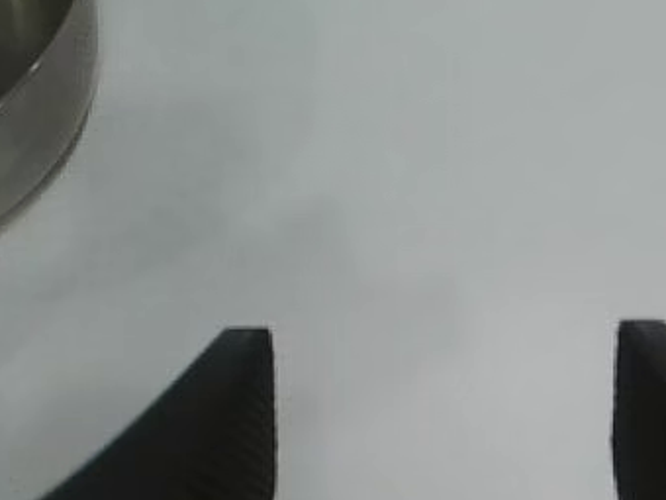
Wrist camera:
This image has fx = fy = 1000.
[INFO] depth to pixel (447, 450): 32.6 cm.
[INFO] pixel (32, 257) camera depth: 38.8 cm.
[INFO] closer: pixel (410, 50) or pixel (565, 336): Pixel (565, 336).
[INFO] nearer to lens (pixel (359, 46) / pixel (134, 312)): Pixel (134, 312).
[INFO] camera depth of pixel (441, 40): 43.6 cm.
